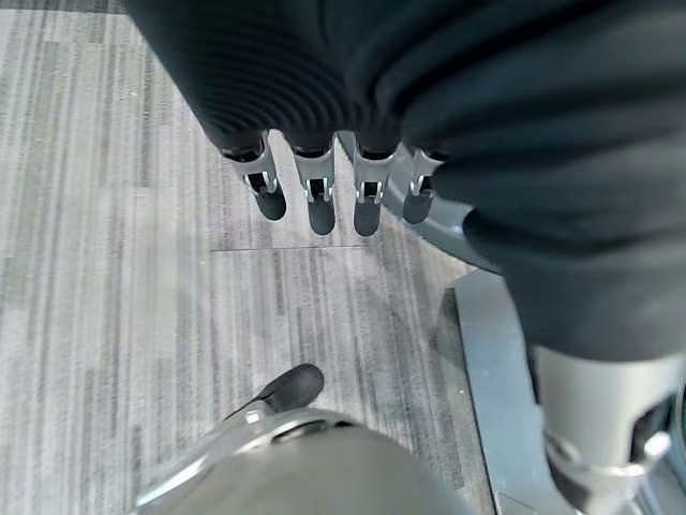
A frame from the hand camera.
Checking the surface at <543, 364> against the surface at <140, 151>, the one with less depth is the surface at <543, 364>.
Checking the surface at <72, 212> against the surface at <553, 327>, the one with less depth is the surface at <553, 327>.
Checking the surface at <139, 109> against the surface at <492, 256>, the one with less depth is the surface at <492, 256>.
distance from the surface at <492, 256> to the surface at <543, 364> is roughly 0.044 m
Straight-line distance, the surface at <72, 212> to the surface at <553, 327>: 0.697 m.
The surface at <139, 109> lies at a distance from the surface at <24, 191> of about 0.231 m.
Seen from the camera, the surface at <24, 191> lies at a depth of 0.540 m.
